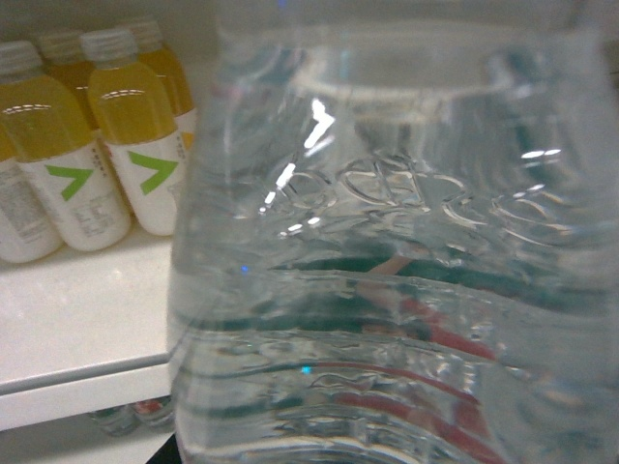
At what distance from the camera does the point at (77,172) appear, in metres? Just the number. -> 0.34
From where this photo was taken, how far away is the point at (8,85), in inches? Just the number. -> 12
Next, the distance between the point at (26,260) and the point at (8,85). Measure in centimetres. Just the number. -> 17
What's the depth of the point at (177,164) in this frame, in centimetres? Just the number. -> 36
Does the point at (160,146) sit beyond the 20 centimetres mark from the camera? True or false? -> True
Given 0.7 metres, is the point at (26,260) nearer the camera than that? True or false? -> True
